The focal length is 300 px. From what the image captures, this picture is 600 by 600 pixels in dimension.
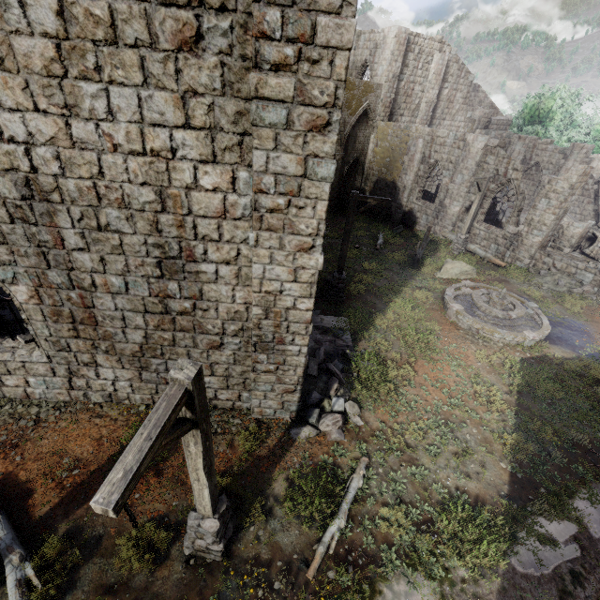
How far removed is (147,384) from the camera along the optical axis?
8141 millimetres

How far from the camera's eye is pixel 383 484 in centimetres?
709

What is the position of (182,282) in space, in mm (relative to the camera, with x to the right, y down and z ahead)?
(-2499, -368, 6371)

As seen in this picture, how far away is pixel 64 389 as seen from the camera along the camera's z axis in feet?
27.1

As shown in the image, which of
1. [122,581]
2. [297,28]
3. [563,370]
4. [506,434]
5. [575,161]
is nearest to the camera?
[297,28]

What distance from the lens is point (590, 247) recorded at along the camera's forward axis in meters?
19.6

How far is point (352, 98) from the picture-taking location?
74.5ft

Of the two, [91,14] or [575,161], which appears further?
[575,161]

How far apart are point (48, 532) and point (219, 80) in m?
8.89

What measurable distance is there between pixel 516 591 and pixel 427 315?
9.02 metres

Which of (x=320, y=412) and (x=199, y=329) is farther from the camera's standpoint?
(x=320, y=412)

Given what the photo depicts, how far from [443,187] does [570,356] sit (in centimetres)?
1449

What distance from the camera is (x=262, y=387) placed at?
7699 millimetres

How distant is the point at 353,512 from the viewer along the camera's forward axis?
6.59 metres

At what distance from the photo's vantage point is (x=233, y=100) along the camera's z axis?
179 inches

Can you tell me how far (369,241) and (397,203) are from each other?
6.82 meters

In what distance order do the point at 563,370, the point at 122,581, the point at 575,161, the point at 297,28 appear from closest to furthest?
the point at 297,28 → the point at 122,581 → the point at 563,370 → the point at 575,161

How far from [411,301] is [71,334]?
12755 millimetres

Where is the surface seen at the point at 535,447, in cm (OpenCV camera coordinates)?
(640, 401, 814)

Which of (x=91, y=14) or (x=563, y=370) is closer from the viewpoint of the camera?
(x=91, y=14)

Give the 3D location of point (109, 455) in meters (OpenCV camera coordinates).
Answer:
(-4.64, 3.77, 7.29)

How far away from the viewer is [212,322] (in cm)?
693

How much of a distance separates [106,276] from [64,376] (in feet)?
12.4
